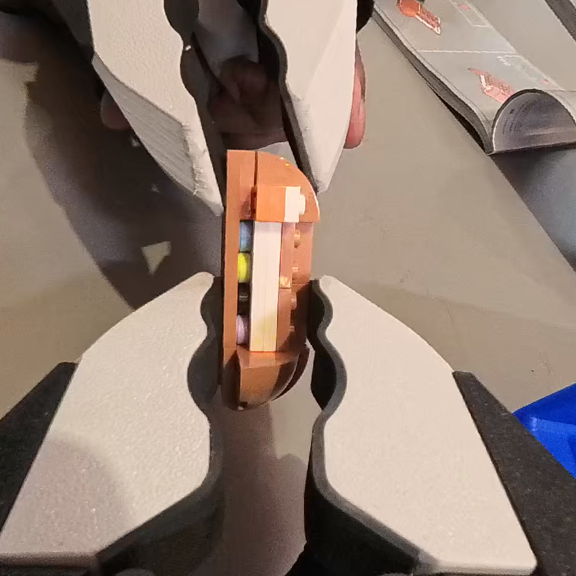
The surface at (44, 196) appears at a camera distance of 0.202 metres.
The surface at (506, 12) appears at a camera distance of 0.498 metres.
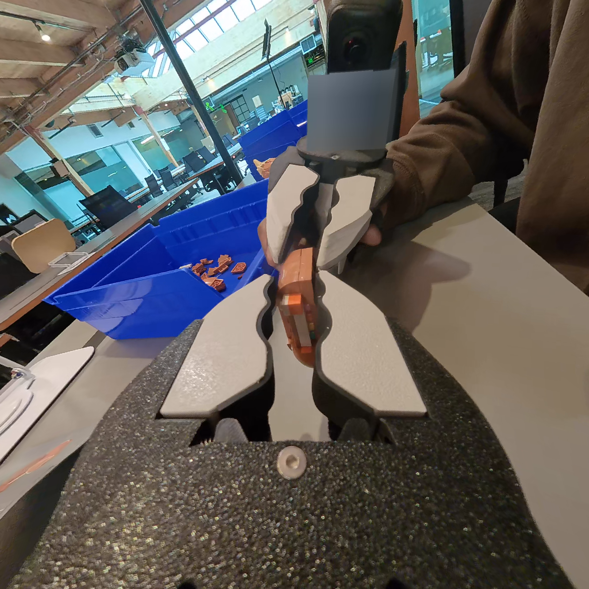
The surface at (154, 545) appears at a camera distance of 0.040 metres.
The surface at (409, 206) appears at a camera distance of 0.285 metres.
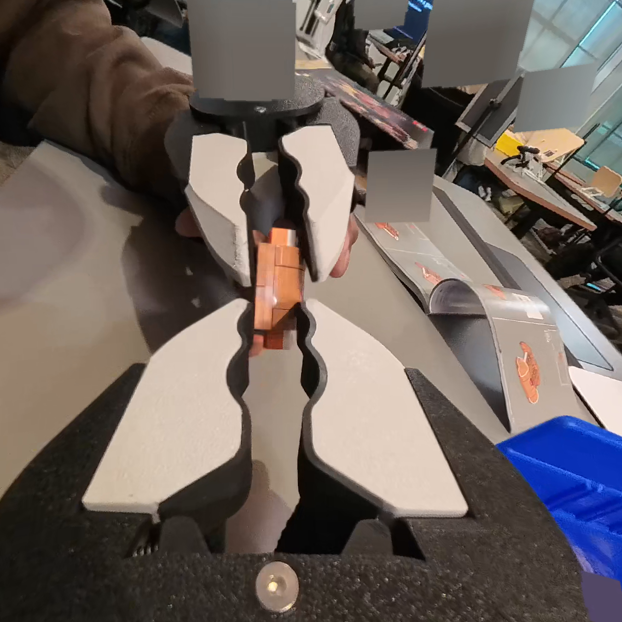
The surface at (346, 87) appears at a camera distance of 0.654 metres.
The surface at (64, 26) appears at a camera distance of 0.269 metres.
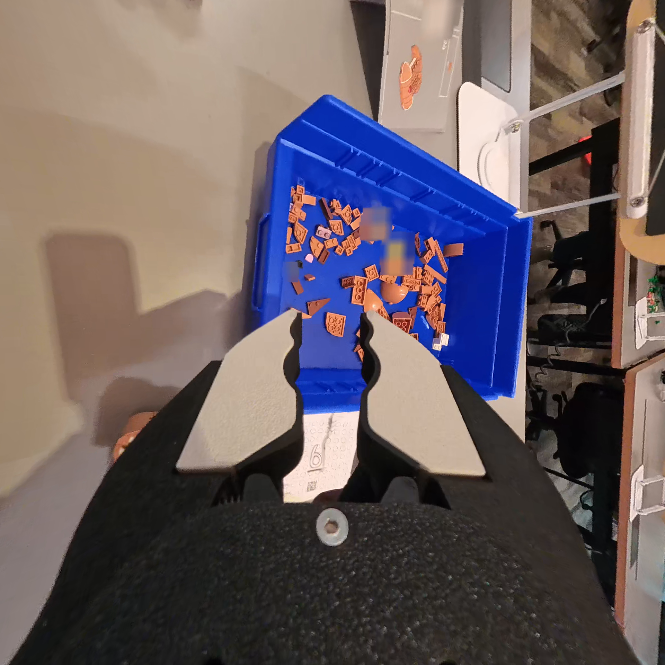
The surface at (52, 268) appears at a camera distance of 0.196 metres.
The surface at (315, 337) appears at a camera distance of 0.301 metres.
